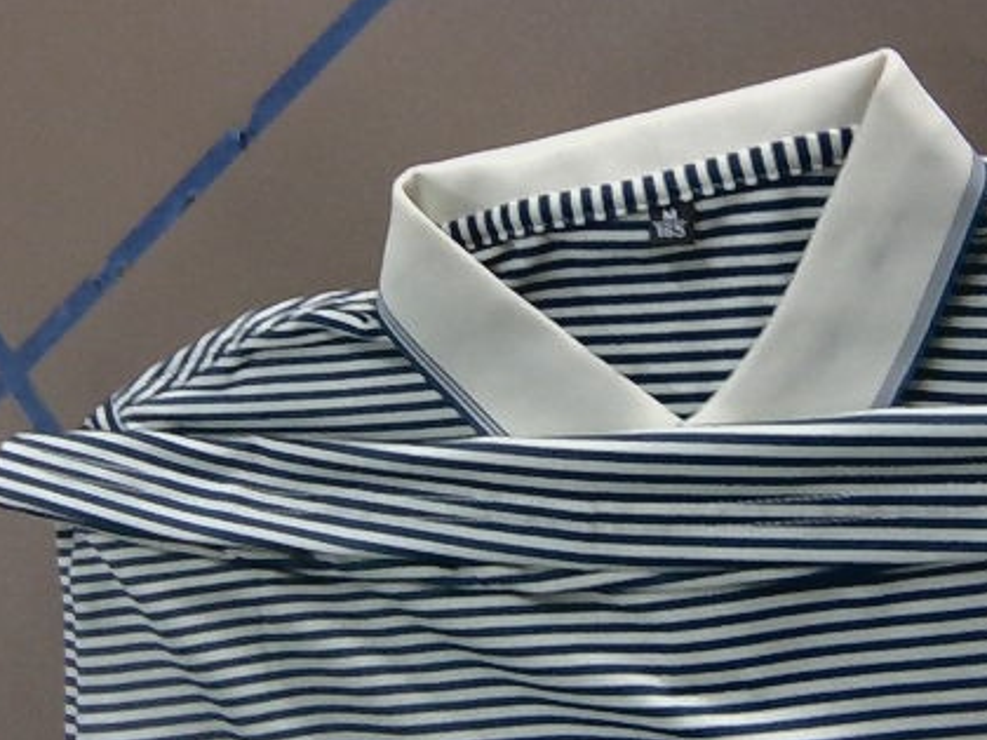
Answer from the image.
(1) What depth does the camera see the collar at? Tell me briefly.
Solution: Close to 12 in.
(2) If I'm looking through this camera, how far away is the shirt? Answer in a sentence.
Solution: That's 12 in.
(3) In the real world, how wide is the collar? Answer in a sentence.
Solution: I'd put it at 4 in.
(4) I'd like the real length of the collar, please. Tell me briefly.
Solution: 7 in.
